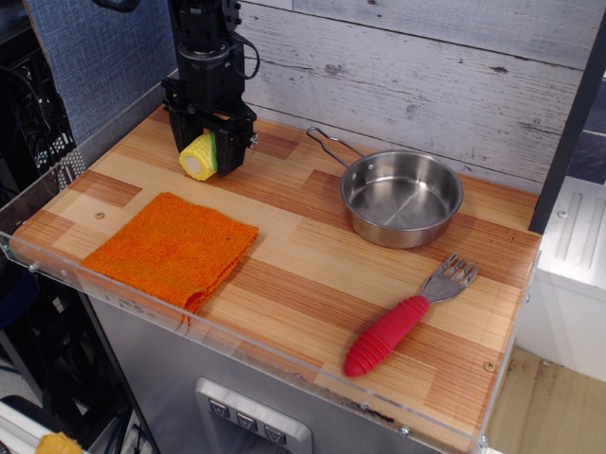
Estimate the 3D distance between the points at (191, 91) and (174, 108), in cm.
3.2
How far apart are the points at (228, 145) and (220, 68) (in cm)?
6.2
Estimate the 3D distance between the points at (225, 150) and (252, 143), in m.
0.024
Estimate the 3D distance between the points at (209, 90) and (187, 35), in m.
0.046
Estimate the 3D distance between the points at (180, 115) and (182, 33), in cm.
8.2
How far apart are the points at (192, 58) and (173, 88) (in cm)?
6.0
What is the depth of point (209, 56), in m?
0.445
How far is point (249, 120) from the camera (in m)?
0.466
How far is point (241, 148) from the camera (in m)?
0.511
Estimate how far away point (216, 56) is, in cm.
44.7
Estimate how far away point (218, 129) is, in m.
0.493
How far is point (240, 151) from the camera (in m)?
0.514
